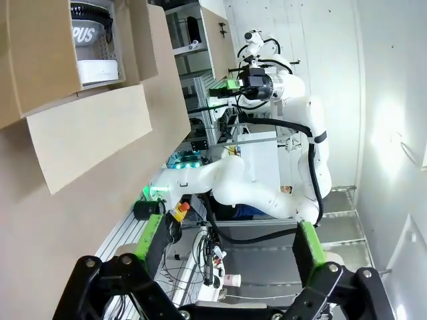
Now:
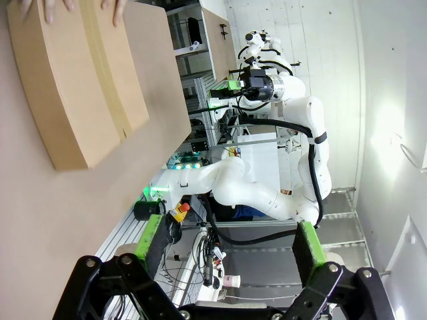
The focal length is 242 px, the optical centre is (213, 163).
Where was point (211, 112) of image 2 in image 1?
[211, 111]
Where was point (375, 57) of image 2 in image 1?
[375, 55]
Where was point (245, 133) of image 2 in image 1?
[245, 131]
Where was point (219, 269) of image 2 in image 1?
[220, 268]
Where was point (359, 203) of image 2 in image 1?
[359, 201]
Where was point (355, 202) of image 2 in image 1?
[356, 200]
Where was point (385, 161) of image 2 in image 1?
[386, 159]
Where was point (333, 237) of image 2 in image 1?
[333, 236]
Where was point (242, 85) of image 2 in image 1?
[241, 84]
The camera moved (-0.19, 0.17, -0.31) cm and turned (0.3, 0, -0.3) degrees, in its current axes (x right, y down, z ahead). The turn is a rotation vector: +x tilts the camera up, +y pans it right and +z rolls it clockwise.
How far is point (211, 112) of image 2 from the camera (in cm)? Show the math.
Same point in image 1: (211, 111)
Lens distortion: small
With the camera's turn undone = (211, 111) rotated by (-0.3, 0, 0.3) degrees = (211, 112)
Disparity in x = 211 - 211 = 0 px, too small to triangulate
Estimated depth ≈ 188.9 cm
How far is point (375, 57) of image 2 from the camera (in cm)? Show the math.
Same point in image 1: (375, 55)
Lens distortion: too large to triangulate
Estimated depth ≈ 229.2 cm
